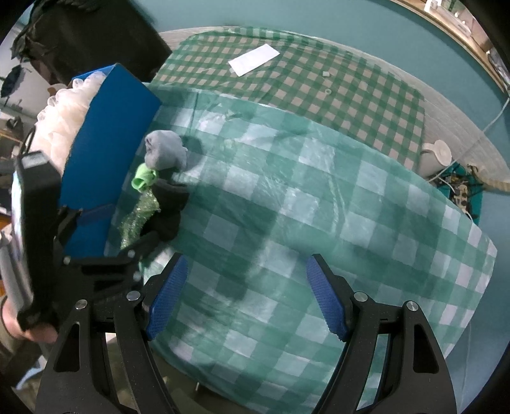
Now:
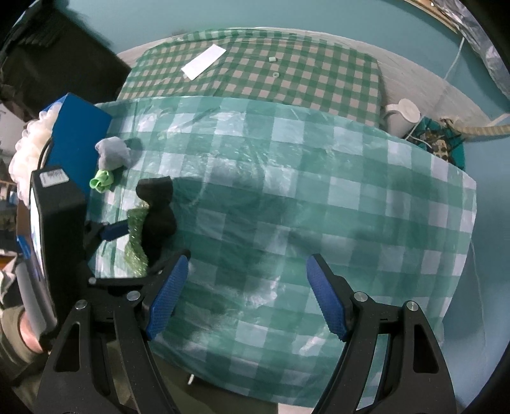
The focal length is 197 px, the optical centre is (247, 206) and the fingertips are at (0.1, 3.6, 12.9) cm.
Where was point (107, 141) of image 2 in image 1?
[162, 136]
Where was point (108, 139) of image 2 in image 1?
[163, 133]
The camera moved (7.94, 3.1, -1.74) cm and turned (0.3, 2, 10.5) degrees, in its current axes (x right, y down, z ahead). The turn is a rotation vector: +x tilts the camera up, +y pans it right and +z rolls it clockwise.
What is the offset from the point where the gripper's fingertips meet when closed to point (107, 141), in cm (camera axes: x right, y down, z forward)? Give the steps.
Match in image 1: (162, 136)
Lens distortion: too large to triangulate
Depth ≈ 21.1 cm
Right of the camera ≈ -19.3 cm
Down from the camera ≈ -8.9 cm
From the fingertips = (right, down, depth) - fingertips = (-19.3, -8.9, 21.1) - (0.1, 3.6, 12.9) = (-19.4, -12.5, 8.2) cm
Would the fingertips close on that exact spot? no
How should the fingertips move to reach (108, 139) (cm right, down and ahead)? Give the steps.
Match in image 1: (163, 133)
Lens distortion: too large to triangulate
Depth ≈ 21.6 cm
Right of the camera ≈ -19.6 cm
Down from the camera ≈ -9.3 cm
From the fingertips = (right, down, depth) - fingertips = (-19.6, -9.3, 21.6) - (0.1, 3.6, 12.9) = (-19.7, -12.9, 8.7) cm
Would the fingertips close on that exact spot? no
